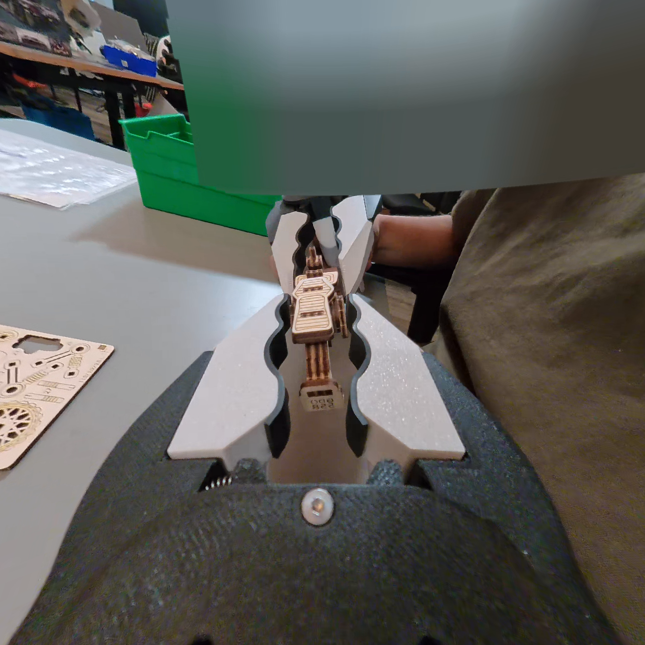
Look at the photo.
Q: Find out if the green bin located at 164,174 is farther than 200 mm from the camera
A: yes
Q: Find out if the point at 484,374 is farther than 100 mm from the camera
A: yes
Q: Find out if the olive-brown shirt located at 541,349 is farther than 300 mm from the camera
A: no
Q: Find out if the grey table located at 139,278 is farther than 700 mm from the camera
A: no
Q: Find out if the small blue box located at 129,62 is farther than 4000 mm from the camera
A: no
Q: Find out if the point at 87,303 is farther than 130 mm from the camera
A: yes
